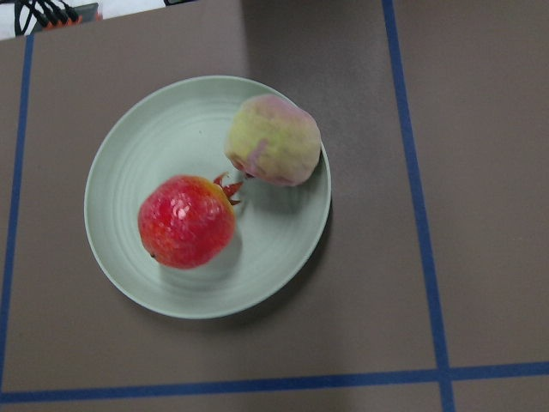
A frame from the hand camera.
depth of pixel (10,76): 45 cm
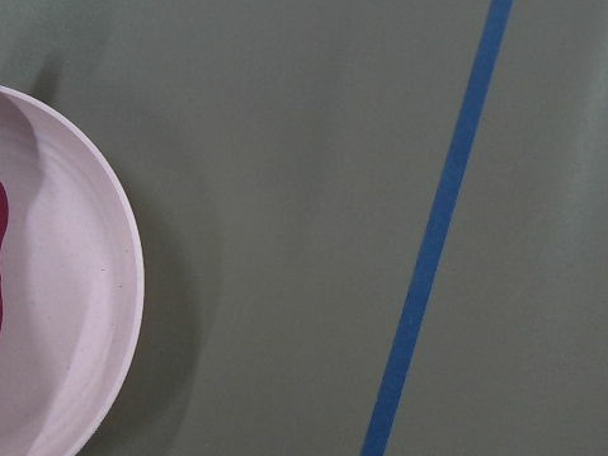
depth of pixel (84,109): 30 cm
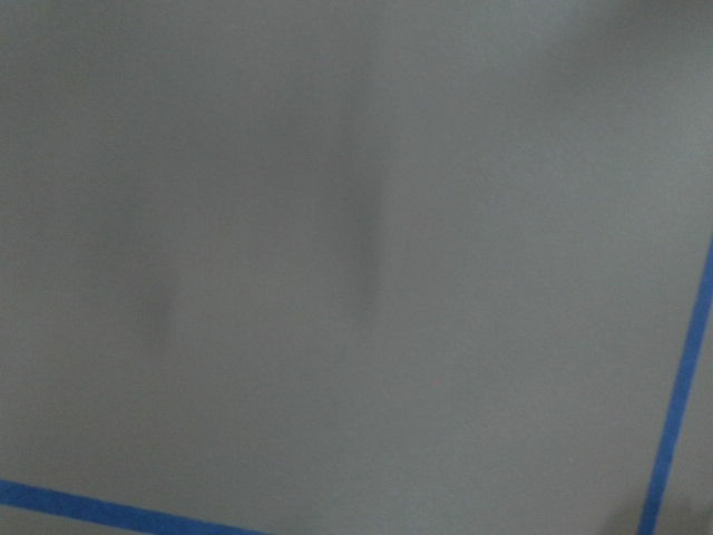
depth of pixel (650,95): 26 cm
